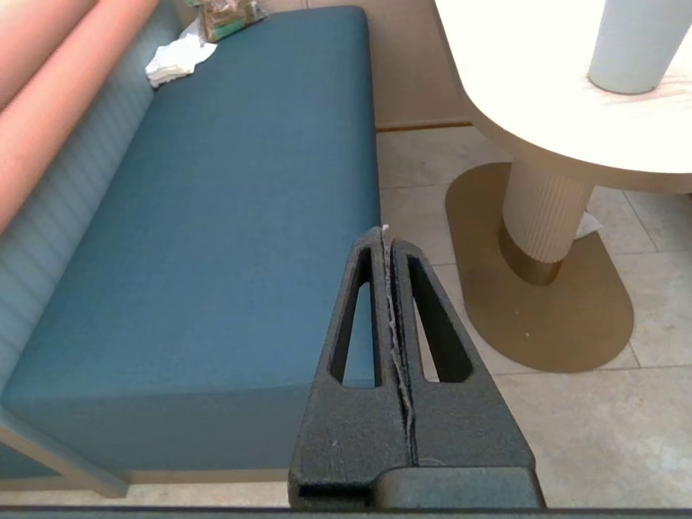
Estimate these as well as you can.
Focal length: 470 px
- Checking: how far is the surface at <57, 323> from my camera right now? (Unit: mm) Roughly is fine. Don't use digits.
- Six hundred forty millimetres
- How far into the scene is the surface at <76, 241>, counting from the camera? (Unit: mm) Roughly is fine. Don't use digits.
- Seven hundred fifty-three millimetres
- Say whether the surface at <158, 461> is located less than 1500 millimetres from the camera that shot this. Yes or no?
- Yes
